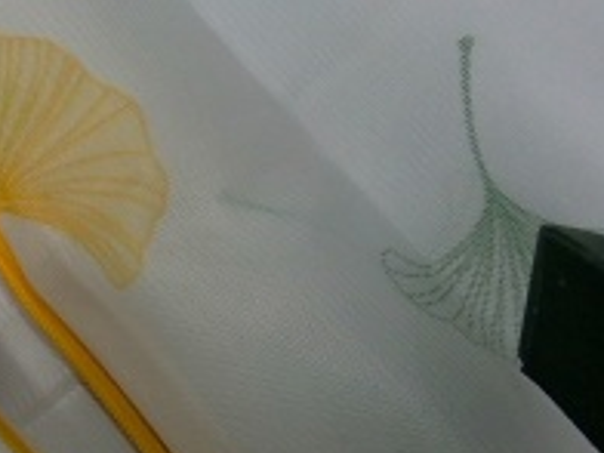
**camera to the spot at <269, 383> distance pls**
Roughly 4.6 inches.

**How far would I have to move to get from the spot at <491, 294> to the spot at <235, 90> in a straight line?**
Roughly 2.3 inches.

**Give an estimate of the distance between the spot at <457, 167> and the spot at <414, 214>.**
Roughly 0.5 inches.

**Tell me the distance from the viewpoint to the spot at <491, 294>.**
Roughly 4.9 inches.

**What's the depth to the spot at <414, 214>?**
Roughly 4.9 inches.

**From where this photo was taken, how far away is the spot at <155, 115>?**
Roughly 4.7 inches.

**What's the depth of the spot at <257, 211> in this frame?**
Roughly 4.7 inches.

